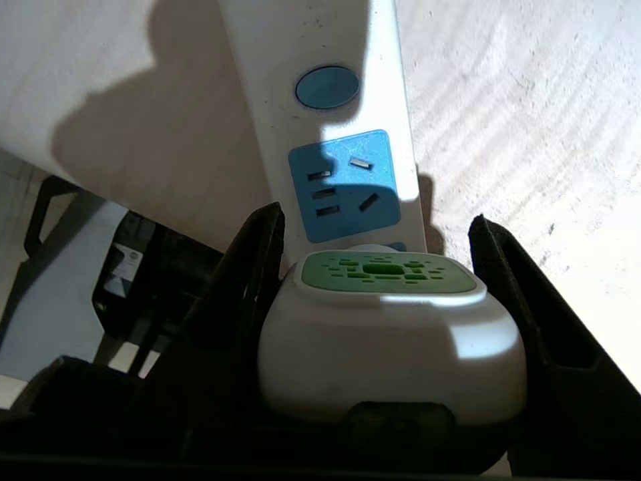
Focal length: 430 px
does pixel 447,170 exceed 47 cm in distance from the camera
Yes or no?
no
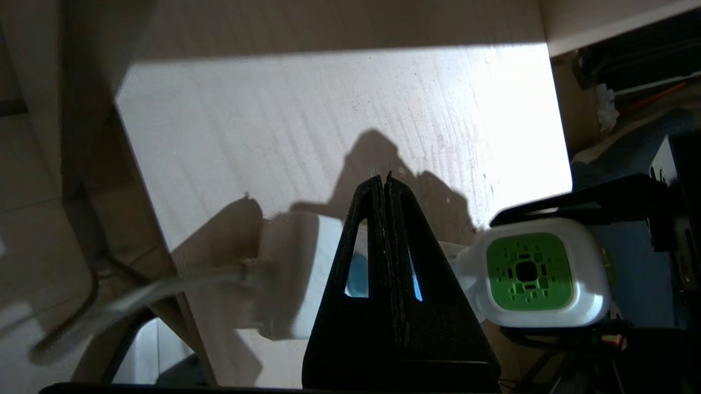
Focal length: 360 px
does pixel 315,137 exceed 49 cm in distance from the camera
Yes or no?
no
